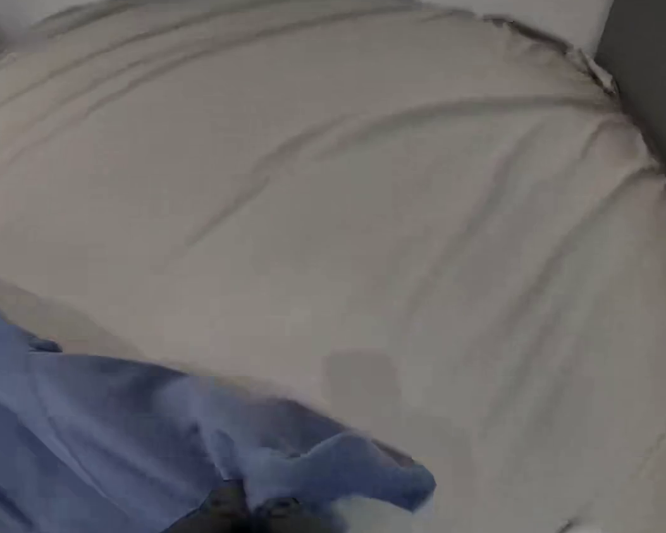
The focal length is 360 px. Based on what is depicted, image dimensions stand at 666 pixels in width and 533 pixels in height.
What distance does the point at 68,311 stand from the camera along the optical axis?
265 mm

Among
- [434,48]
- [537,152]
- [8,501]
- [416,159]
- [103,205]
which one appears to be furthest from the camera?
[434,48]

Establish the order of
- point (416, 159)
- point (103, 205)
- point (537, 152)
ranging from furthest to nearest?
point (537, 152)
point (416, 159)
point (103, 205)

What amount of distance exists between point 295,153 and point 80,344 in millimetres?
296

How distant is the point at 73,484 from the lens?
17.4 centimetres

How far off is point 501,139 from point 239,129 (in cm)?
34.9

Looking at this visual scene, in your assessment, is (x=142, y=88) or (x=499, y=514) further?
(x=142, y=88)

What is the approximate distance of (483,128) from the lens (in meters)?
0.47

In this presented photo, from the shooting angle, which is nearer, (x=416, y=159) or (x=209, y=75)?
(x=416, y=159)

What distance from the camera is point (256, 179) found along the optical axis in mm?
367

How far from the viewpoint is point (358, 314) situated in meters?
0.29

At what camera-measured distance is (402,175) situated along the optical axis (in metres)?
0.39

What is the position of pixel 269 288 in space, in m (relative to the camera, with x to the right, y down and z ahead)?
(-0.053, 0.018, 0.298)

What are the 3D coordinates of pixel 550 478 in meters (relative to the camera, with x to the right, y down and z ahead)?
(0.194, 0.159, 0.236)

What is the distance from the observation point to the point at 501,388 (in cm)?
27.3

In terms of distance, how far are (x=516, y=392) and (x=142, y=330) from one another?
32.0cm

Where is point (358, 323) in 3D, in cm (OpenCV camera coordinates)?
(2.1, 4.5, 29.0)

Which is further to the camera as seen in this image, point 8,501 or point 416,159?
point 416,159

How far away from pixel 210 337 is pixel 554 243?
37.5cm

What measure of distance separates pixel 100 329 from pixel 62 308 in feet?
0.18

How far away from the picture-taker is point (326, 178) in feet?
1.24

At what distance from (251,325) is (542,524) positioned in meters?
0.30

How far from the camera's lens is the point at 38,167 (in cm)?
37.2
